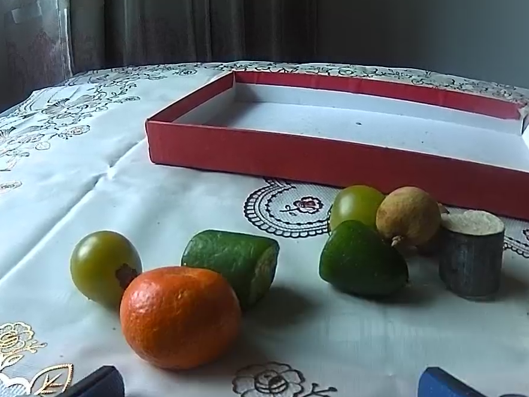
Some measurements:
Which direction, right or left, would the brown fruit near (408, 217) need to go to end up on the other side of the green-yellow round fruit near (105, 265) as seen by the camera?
left
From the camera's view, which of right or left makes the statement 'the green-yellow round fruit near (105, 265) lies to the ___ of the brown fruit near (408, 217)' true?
left
